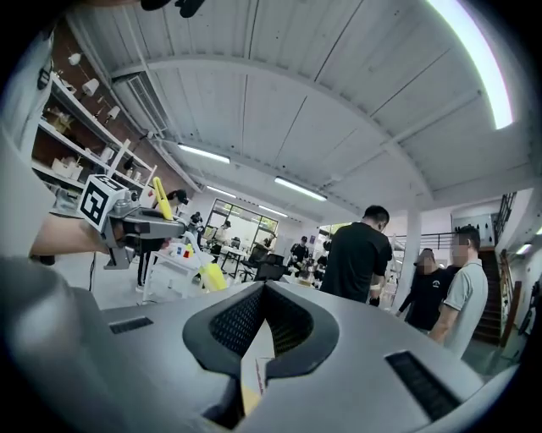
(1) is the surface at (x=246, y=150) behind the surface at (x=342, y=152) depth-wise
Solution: Yes.
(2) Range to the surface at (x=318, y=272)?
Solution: The distance from the camera to the surface at (x=318, y=272) is 3.14 meters.
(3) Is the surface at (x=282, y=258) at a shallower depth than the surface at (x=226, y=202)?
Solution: Yes.
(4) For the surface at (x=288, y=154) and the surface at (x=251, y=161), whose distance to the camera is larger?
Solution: Measured from the camera, the farther of the surface at (x=288, y=154) and the surface at (x=251, y=161) is the surface at (x=251, y=161).
